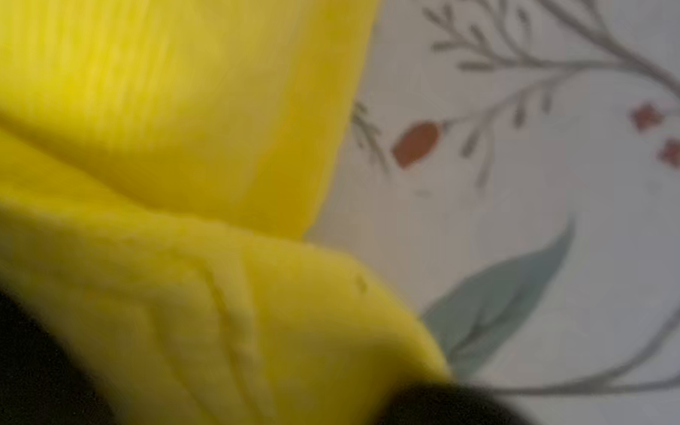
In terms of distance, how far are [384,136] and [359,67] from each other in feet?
0.040

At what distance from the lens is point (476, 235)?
3.93 inches

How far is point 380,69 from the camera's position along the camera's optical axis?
0.096 metres

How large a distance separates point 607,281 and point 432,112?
4.0cm

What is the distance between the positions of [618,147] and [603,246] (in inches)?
0.60

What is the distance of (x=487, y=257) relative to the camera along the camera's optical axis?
10.0cm

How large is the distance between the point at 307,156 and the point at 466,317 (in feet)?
0.133

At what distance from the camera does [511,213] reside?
99 millimetres

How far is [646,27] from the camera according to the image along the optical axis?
95 millimetres

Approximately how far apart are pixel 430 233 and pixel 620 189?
29 millimetres

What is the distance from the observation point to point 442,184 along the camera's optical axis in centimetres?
9.9

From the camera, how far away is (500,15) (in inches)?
3.74

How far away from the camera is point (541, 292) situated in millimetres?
101

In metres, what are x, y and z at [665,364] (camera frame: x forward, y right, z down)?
(0.103, 0.053, 0.025)

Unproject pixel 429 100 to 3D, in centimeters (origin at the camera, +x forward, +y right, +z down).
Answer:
(9.7, 1.4, -1.7)

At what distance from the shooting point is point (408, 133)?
97mm

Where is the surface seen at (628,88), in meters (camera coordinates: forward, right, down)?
(0.097, 0.042, -0.017)

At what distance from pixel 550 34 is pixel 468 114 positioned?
0.050ft
